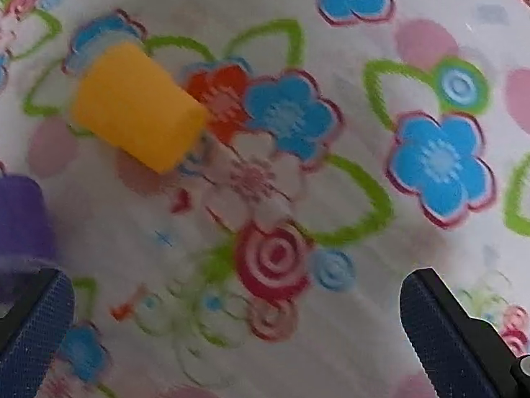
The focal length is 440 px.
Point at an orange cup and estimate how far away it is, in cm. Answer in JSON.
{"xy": [135, 107], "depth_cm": 26.4}
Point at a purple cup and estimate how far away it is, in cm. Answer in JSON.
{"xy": [13, 230], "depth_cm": 24.0}
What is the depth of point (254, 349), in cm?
24.7
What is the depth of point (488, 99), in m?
0.29
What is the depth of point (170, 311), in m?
0.26
